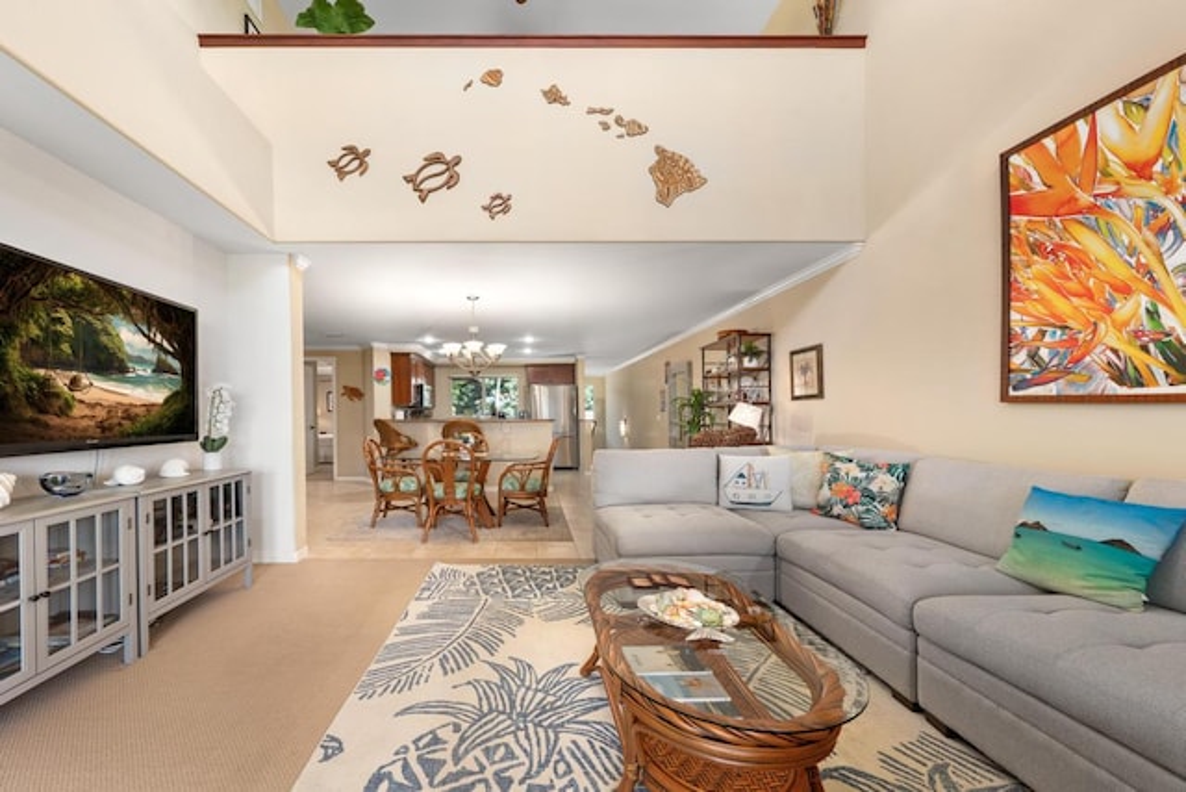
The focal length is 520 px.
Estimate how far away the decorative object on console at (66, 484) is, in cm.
212.1
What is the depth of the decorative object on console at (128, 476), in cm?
245.3
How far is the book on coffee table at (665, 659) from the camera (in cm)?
152.1
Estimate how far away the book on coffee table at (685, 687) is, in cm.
139.4
